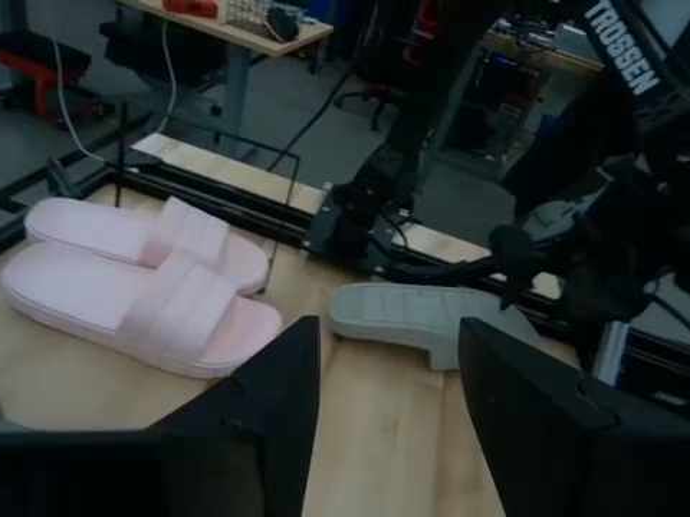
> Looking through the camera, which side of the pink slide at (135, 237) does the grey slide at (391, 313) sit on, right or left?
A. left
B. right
B
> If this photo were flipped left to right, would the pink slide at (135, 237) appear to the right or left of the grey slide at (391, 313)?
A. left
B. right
B
